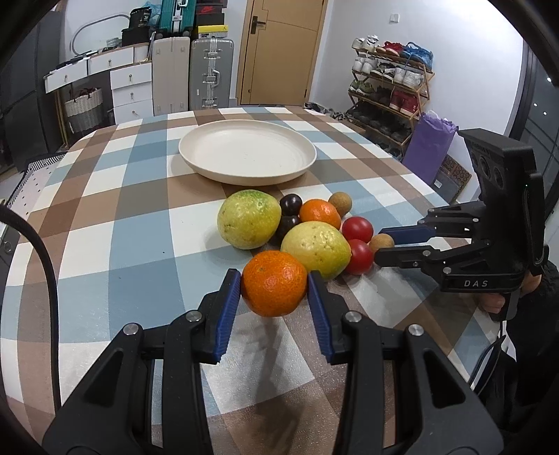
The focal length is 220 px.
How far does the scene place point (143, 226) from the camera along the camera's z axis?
21.4 cm

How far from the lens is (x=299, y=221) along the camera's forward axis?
0.729ft

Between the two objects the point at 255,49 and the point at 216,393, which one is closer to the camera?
the point at 216,393

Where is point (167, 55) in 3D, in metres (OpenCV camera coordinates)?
(-0.912, -1.403, 1.257)

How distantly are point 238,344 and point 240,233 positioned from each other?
0.09 meters

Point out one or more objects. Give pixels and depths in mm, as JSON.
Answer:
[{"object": "checked bench", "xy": [105, 209], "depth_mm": 220}, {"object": "cream plate", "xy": [248, 154], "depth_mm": 356}]

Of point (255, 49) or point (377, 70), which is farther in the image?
point (255, 49)

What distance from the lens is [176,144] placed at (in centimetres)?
36.7

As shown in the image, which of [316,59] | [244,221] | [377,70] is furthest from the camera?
[316,59]

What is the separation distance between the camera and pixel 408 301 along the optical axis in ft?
0.62

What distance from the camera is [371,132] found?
1.76 metres

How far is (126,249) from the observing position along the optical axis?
0.615ft

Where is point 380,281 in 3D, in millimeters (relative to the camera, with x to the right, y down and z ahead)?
(116, 67, 206)

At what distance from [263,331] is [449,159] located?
6.343 ft

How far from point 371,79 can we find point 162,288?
235.6cm

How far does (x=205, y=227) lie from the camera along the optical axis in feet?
0.75

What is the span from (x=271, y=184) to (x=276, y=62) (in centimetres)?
266.4

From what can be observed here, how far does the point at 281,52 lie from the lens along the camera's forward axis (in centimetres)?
206.6
